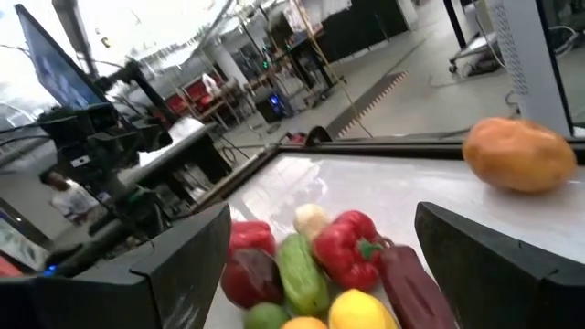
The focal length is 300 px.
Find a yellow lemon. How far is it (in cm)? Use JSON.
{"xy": [358, 312], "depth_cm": 22.2}
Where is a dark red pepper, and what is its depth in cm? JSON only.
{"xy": [342, 243], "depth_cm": 28.7}
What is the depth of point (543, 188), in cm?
26.7
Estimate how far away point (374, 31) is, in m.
5.61
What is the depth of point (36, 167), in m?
4.02
